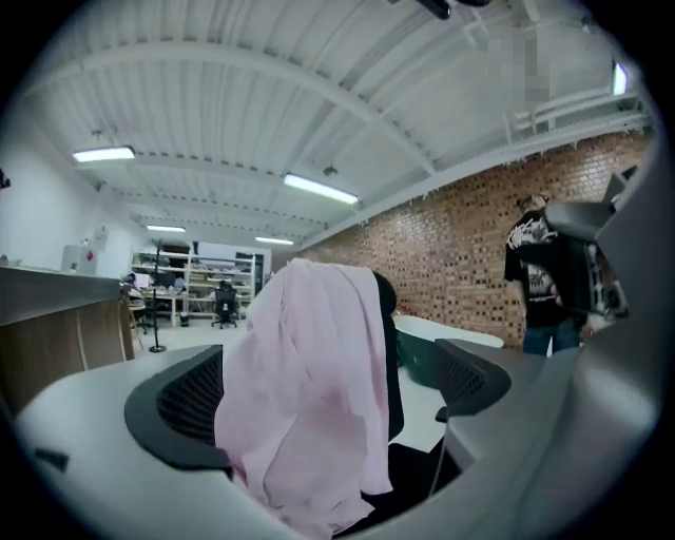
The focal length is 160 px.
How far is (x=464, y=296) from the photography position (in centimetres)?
161.9

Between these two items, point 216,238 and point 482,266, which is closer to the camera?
point 482,266

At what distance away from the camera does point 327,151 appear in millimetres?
1927

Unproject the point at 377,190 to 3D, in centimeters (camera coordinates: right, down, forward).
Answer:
(80.2, -150.3, 287.6)

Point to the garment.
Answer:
[312, 391]

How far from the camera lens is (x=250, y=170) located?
7.123 ft

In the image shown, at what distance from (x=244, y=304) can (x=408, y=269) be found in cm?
487.3

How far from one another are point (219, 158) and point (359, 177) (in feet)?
7.456

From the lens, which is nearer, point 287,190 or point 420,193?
point 420,193

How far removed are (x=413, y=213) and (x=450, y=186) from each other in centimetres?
67.7

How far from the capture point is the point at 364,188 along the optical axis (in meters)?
2.827

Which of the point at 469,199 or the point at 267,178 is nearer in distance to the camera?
the point at 469,199

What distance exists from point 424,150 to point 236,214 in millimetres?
4143

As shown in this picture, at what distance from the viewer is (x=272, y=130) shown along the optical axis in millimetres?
1501

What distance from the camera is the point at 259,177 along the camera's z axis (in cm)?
227.6

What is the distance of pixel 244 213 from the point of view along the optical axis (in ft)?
11.658

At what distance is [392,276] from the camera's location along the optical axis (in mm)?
2536

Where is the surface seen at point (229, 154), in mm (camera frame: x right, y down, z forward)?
(-1555, -1649, 1772)
